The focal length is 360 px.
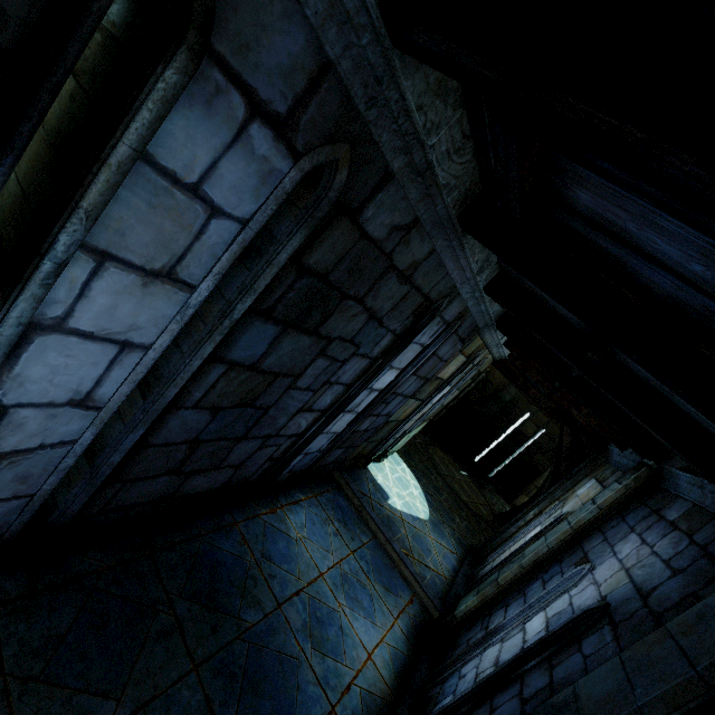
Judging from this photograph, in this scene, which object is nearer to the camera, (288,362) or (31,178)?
(31,178)

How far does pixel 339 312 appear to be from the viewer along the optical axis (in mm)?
3086

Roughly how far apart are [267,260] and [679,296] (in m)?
2.33

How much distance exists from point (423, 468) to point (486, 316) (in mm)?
7005

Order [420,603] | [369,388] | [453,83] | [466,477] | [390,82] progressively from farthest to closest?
[466,477]
[420,603]
[369,388]
[453,83]
[390,82]

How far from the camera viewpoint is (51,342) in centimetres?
171

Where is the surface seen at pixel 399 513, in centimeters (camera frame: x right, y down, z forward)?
(91, 339, 778)

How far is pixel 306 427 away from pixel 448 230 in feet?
9.29

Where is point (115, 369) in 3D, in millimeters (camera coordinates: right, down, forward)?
(-1390, 67, 2055)

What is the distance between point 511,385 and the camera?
1664 centimetres

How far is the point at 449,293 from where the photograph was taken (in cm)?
428

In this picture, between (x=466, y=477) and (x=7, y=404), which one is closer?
(x=7, y=404)

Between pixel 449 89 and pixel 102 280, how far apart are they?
6.57 feet

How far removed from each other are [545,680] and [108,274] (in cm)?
426

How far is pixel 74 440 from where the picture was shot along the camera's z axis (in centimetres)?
225

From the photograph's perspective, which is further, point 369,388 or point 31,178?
point 369,388

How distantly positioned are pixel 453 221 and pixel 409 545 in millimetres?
6354

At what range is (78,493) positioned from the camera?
2662 mm

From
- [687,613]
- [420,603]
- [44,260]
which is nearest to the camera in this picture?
[44,260]

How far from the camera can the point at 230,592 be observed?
3705 millimetres

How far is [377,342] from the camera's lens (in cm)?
400

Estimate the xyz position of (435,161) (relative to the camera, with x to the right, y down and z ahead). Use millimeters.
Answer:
(486, -1226, 2236)

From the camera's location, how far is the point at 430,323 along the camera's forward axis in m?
4.59
